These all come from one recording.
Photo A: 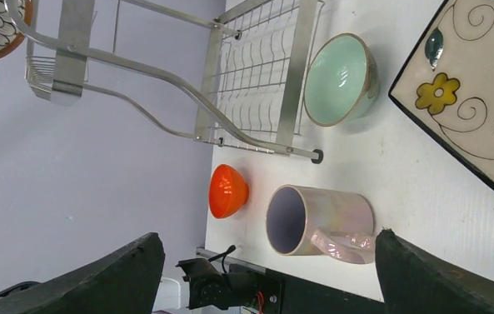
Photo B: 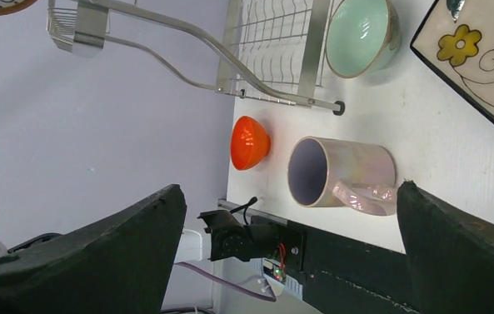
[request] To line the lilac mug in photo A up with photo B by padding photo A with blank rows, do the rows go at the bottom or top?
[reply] bottom
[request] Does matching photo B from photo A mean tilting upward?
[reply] no
